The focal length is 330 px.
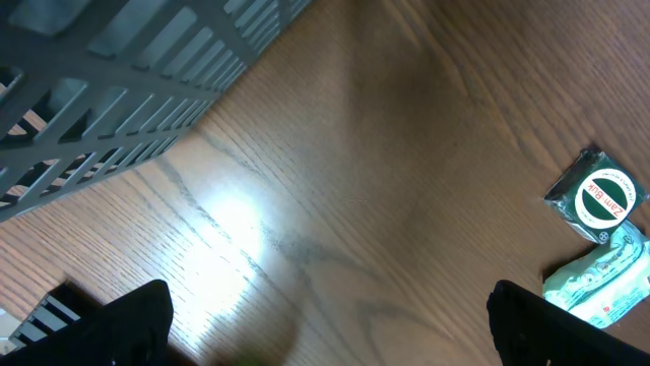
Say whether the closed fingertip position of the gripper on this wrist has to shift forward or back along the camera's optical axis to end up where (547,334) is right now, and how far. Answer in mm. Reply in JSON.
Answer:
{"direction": "back", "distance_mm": 25}

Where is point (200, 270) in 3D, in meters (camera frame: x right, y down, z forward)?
(-0.123, 0.084, 0.318)

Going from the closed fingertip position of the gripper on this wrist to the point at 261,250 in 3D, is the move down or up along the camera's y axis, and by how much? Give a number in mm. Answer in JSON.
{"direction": "down", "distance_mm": 31}

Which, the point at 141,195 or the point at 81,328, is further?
the point at 141,195

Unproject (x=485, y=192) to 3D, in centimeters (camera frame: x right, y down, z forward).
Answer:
(15.3, 0.9, 31.8)

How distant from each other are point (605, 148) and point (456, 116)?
15.3 cm

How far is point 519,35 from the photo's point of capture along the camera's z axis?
296mm

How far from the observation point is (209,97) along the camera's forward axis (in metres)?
0.248

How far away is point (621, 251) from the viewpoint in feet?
0.993

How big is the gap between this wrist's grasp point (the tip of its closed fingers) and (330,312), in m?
0.254

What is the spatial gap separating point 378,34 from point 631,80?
24.4 centimetres

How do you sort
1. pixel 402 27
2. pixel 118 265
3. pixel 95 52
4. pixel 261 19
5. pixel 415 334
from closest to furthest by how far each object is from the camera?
pixel 95 52 < pixel 261 19 < pixel 402 27 < pixel 118 265 < pixel 415 334

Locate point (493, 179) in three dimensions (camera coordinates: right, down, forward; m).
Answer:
(0.159, -0.004, 0.317)

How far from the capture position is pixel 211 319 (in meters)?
0.327

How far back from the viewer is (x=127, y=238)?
310 mm

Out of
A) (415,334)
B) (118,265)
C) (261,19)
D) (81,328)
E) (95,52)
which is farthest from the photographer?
(415,334)

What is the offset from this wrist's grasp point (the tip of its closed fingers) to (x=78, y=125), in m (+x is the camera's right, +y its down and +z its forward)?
(-0.097, -0.057, 0.033)

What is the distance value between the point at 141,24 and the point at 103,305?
0.320m

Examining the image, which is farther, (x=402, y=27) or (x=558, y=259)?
(x=558, y=259)

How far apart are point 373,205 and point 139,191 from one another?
219 mm

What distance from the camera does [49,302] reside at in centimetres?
30.1

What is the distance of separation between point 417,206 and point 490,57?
5.96 inches

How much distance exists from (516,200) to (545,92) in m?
0.105

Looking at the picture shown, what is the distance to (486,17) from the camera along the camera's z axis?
293 millimetres

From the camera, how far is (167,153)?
0.299m

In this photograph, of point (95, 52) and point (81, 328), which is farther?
point (95, 52)

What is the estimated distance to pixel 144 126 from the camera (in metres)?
0.185
